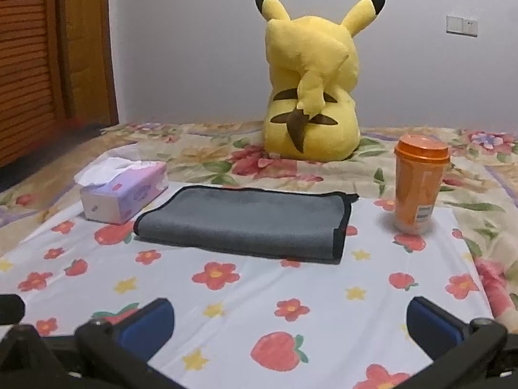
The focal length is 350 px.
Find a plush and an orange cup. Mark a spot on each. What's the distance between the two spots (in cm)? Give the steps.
Plush: at (310, 123), depth ≈ 78.3 cm
Orange cup: at (421, 157), depth ≈ 44.8 cm
Offset across the image ≈ 18.9 cm
Depth offset = 78.3 - 44.8 = 33.5 cm
Total distance = √(offset across the image² + depth offset²) = √(18.9² + 33.5²) = 38.5 cm
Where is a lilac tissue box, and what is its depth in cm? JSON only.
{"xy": [114, 202], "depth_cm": 51.2}
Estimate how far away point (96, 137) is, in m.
0.970
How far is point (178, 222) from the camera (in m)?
0.486
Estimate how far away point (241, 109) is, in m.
1.861
